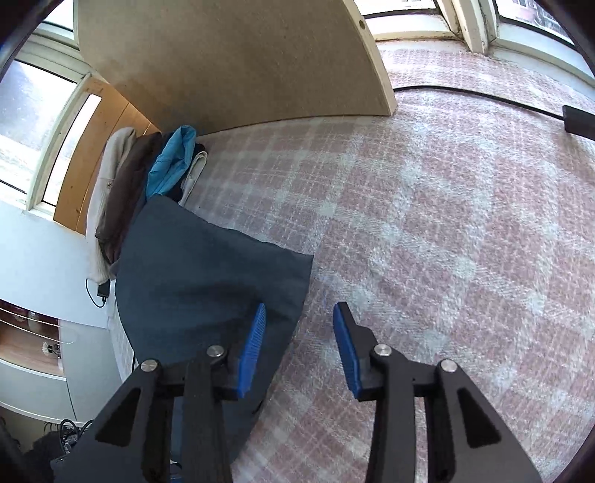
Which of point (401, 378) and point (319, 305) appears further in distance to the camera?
point (319, 305)

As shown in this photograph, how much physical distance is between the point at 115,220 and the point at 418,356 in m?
0.378

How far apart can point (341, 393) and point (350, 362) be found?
2.99 inches

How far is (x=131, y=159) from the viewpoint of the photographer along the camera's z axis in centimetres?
25.5

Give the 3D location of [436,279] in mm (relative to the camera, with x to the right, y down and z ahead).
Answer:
(80, 18, 114)

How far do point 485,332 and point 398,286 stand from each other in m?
0.062

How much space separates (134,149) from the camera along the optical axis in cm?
26.2

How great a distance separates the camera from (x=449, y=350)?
0.317ft

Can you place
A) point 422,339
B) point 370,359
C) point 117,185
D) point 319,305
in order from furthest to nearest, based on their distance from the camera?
1. point 117,185
2. point 319,305
3. point 422,339
4. point 370,359

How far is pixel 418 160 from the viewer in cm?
13.9

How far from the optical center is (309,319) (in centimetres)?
15.9

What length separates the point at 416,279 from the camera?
122 mm

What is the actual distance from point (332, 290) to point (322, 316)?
1.9 centimetres

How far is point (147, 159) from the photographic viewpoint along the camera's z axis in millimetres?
264

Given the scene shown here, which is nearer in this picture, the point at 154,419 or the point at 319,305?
the point at 154,419

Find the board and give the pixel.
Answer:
(231, 60)

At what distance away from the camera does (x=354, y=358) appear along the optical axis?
0.071 meters

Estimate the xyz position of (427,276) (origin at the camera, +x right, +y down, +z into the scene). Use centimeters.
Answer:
(7.6, 1.6, 11.8)
